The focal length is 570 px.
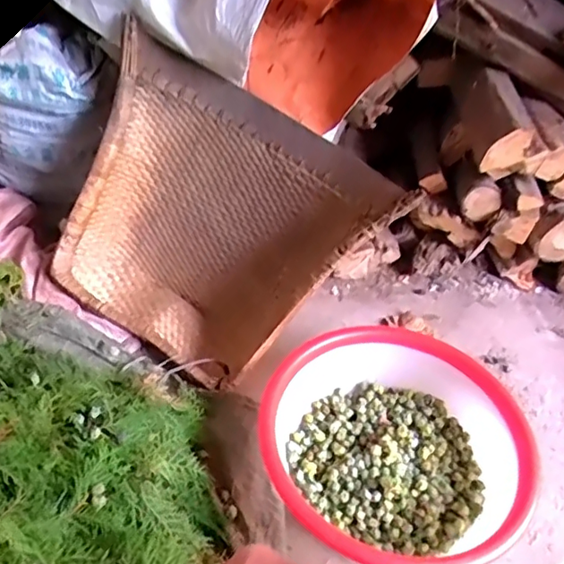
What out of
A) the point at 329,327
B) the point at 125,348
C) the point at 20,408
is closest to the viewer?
the point at 20,408

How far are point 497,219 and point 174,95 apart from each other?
1.956ft

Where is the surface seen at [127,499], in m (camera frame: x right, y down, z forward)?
(-0.177, 0.250, 0.649)

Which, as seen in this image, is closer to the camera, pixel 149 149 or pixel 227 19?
pixel 227 19

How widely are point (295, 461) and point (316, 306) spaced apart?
0.322 metres

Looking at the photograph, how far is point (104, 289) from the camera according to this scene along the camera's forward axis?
957 millimetres

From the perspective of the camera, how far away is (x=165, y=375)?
2.751 ft

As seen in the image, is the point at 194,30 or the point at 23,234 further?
the point at 23,234

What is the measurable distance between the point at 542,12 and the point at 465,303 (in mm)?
505

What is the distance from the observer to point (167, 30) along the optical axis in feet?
2.750

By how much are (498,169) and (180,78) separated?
0.540 meters

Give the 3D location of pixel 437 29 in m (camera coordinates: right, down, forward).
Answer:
(0.265, -0.430, 0.973)

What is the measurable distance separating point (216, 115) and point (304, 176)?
0.561 feet

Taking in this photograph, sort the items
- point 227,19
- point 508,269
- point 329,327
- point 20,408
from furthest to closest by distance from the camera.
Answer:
1. point 508,269
2. point 329,327
3. point 227,19
4. point 20,408

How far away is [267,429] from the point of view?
0.717 m

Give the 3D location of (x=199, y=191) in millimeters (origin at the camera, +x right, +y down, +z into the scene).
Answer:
(-135, -148, 935)

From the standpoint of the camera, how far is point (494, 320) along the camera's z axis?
3.403ft

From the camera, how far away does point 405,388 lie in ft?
2.868

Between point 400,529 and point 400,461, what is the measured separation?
0.086 meters

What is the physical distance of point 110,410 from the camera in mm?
714

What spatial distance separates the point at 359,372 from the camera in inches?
35.09

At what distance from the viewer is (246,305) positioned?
0.928 metres

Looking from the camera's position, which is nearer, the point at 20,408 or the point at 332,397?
the point at 20,408
